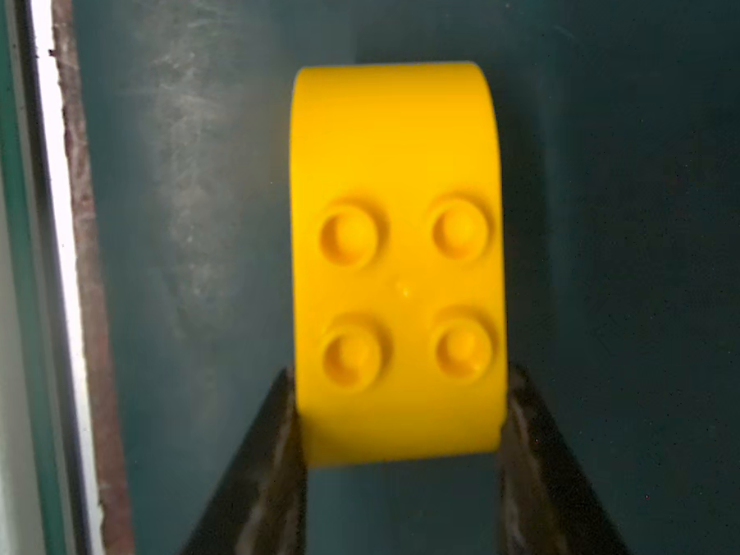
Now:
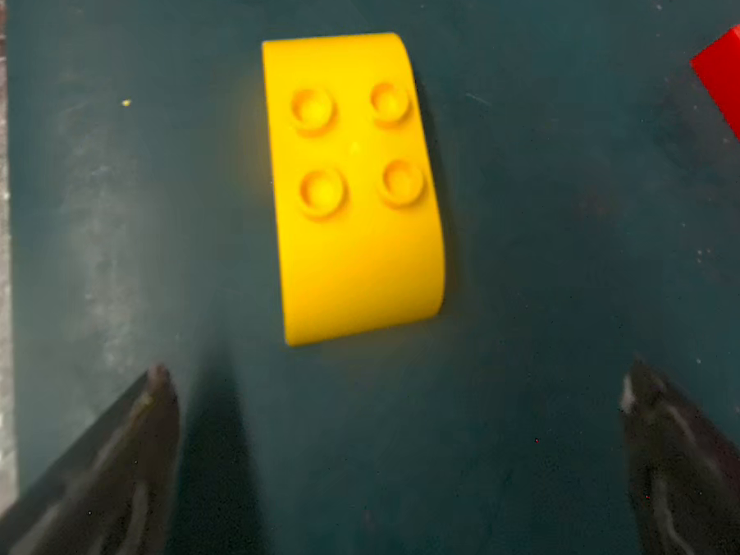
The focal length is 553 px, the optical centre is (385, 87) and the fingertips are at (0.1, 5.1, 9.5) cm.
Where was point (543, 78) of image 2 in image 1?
[655, 19]
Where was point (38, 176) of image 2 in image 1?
[103, 52]
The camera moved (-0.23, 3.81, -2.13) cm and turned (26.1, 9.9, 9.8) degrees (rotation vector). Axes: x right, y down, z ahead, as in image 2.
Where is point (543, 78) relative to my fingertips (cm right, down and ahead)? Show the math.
In image 1: (655, 19)
Lens distortion: small
With the camera's turn undone = (655, 19) rotated by (-26.1, -9.9, -9.8) degrees = (557, 237)
Disparity in y = 237 - 78 = 159 px
Pixels from centre = 237 - 87 = 150 px
Depth = (focal length * move down - pixels from centre * move ahead) / disparity = (553 * 3.81 - 150 * (-2.13)) / 159 = (2106.93 - (-319.5)) / 159 = 2426.43 / 159 = 15.3 cm
Right of the camera = (x - centre x) * depth / focal length = (543 - 385) * 15.3 / 553 = 4.4 cm
Down from the camera = (y - centre y) * depth / focal length = (78 - 87) * 15.3 / 553 = -0.2 cm
Offset = (right, down, depth) - fingertips = (4.4, -0.2, 15.3) - (0.1, 5.1, 9.5) = (4.3, -5.3, 5.8) cm
Would closing now pinch that exact spot? no
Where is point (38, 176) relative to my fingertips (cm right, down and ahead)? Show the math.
In image 1: (103, 52)
Lens distortion: small
With the camera's turn undone = (103, 52) rotated by (-26.1, -9.9, -9.8) degrees = (-50, 401)
Disparity in y = 401 - 176 = 225 px
Pixels from centre = 401 - 87 = 314 px
Depth = (focal length * move down - pixels from centre * move ahead) / disparity = (553 * 3.81 - 314 * (-2.13)) / 225 = (2106.93 - (-668.82)) / 225 = 2775.75 / 225 = 12.3 cm
Right of the camera = (x - centre x) * depth / focal length = (38 - 385) * 12.3 / 553 = -7.7 cm
Down from the camera = (y - centre y) * depth / focal length = (176 - 87) * 12.3 / 553 = 2.0 cm
Offset = (right, down, depth) - fingertips = (-7.7, 2.0, 12.3) - (0.1, 5.1, 9.5) = (-7.8, -3.1, 2.8) cm
Would closing now pinch that exact spot? no
